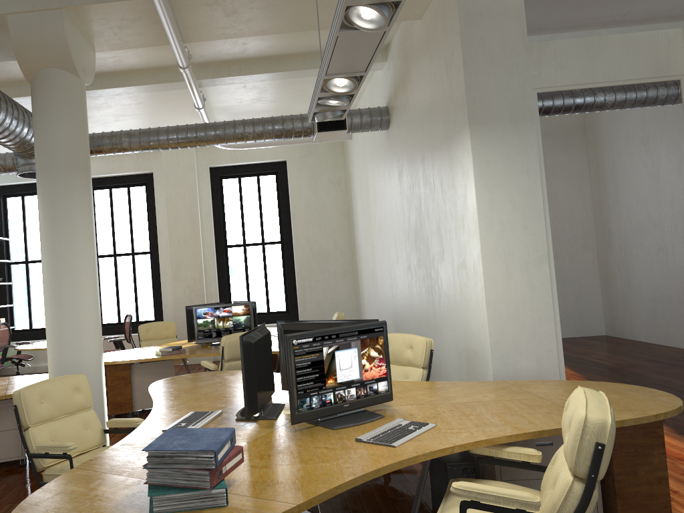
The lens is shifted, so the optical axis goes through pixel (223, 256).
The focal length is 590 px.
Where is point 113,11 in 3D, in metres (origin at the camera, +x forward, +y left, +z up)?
(5.41, 1.00, 2.23)

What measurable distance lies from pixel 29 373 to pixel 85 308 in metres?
7.42

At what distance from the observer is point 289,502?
2316 mm

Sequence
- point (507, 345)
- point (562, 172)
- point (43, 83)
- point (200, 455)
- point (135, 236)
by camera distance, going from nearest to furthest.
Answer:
point (200, 455), point (507, 345), point (43, 83), point (562, 172), point (135, 236)

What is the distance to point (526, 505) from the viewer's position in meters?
2.37

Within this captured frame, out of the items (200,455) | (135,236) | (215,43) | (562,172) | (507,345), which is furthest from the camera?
(135,236)

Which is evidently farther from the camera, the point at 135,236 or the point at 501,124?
the point at 135,236

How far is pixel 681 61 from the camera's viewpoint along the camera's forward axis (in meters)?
4.88

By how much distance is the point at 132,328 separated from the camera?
12283 mm

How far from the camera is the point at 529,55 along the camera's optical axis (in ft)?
16.3

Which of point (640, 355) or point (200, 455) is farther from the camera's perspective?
point (640, 355)

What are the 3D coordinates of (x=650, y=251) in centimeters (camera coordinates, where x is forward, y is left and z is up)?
(995, -717, 8)

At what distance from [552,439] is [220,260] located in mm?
9078

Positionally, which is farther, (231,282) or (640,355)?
(231,282)

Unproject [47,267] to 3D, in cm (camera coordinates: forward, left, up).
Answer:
(551, 164, -10)

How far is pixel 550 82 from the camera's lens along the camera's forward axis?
4941 mm

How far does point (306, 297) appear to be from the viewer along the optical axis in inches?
467

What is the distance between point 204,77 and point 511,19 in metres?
3.95

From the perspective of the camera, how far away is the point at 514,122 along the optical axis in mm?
4950

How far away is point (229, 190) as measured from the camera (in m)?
19.6

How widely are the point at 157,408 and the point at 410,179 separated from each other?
4.32 m

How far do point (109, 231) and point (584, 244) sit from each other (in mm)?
12800

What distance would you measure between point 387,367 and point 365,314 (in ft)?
24.1
